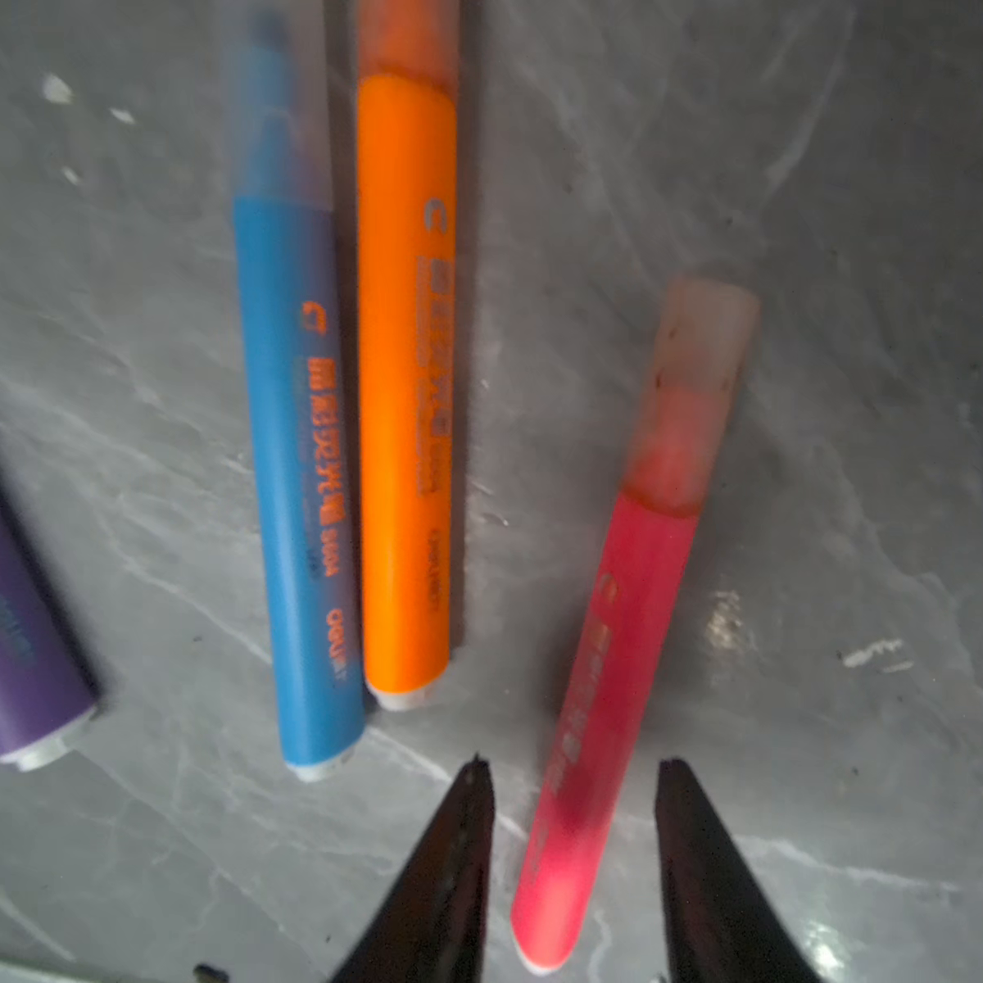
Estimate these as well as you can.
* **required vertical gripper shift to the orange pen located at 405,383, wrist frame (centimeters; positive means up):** 5.9
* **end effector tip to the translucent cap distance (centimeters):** 6.5
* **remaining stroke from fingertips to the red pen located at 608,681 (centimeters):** 1.2
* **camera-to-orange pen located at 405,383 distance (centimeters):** 9.0
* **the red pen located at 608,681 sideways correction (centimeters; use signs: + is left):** -0.8
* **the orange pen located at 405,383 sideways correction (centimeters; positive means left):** 2.5
